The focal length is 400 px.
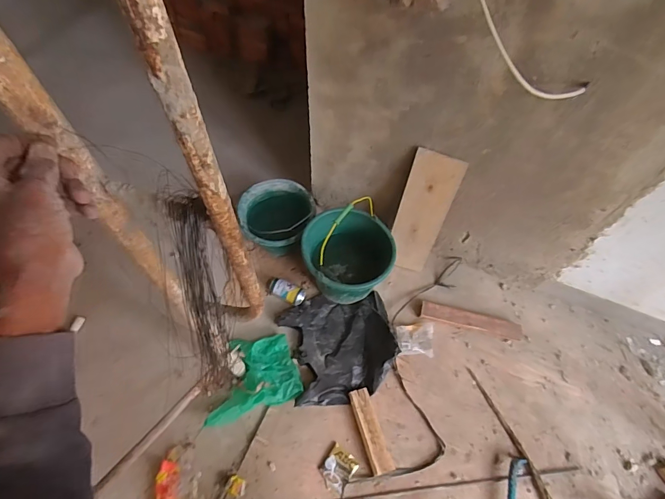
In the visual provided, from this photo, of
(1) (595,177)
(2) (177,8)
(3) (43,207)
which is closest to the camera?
(3) (43,207)

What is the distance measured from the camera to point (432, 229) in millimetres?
1276

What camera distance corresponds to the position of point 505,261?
136.6 cm

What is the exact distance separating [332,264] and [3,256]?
3.461 feet

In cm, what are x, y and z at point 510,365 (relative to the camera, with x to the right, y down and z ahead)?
(58.8, 38.2, 128.3)

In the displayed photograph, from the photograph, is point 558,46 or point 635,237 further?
point 635,237

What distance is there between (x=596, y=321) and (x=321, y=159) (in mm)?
1104

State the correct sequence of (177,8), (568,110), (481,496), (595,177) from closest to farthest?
(568,110) → (595,177) → (481,496) → (177,8)

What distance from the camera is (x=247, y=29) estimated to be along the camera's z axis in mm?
1872

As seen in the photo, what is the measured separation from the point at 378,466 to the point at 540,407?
55.2 centimetres

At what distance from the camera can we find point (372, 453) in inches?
44.14

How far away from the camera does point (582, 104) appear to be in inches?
32.33

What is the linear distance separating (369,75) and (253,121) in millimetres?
907

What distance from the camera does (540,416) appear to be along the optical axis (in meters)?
1.21

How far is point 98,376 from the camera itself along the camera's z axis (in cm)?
113.7

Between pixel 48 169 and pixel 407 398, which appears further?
pixel 407 398

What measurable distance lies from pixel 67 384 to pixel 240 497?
0.97 metres

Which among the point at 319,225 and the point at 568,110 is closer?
the point at 568,110

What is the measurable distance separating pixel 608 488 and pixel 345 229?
1.08 meters

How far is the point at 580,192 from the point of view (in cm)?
100.6

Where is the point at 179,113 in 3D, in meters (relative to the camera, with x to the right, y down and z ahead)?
(-0.116, -0.104, 0.308)

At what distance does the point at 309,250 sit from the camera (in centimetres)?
124.2

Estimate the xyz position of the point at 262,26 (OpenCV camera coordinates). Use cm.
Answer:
(-32.5, -104.8, 187.9)
